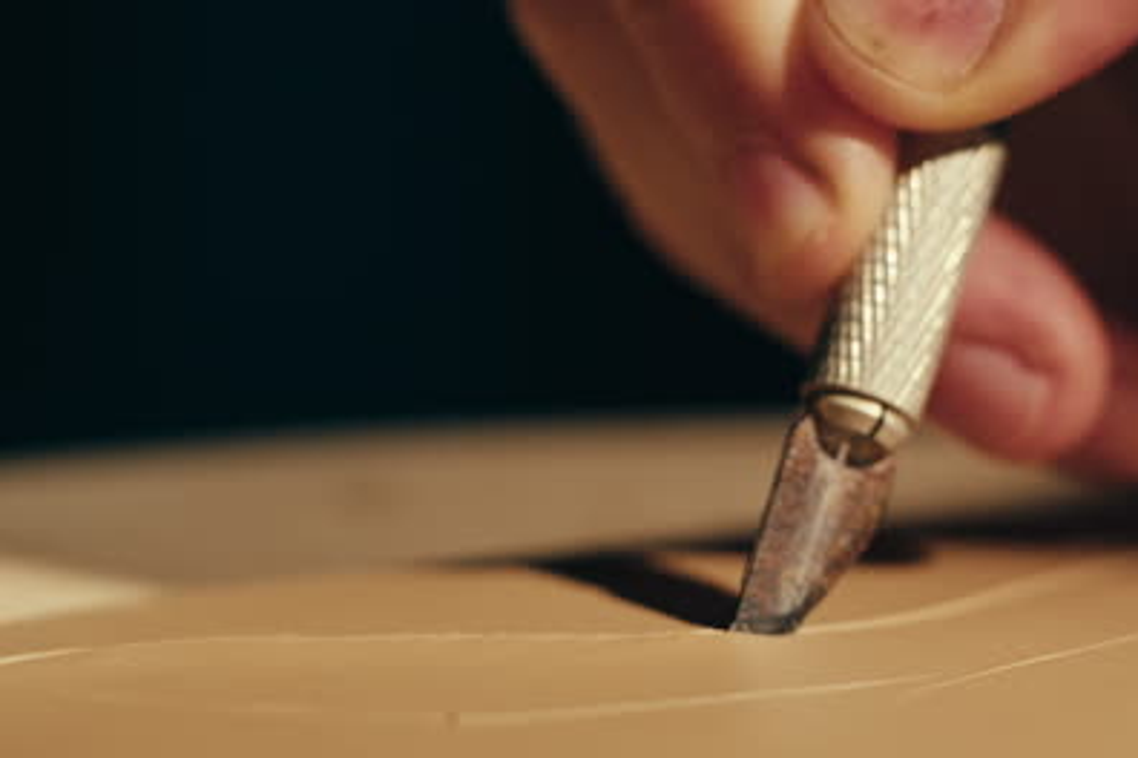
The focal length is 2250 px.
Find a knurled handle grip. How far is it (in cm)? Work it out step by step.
Position in the image: (909, 274)
Edge pixels: (860, 394), (978, 130)
Apparent span = sqrt((978 - 860)^2 + (394 - 130)^2) = 289 px
Physical span ≈ 2.4 cm
Depth = focal length * physical span / apparent span = 2250 * 2.4 / 289 = 18.7 cm
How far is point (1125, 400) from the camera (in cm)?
24.2
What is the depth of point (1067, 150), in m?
0.264
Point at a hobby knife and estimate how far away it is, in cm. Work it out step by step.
Position in the image: (869, 377)
Edge pixels: (765, 630), (978, 130)
Apparent span = sqrt((978 - 765)^2 + (630 - 130)^2) = 543 px
Physical span ≈ 4.4 cm
Depth = focal length * physical span / apparent span = 2250 * 4.4 / 543 = 18.2 cm
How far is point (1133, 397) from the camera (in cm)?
24.3
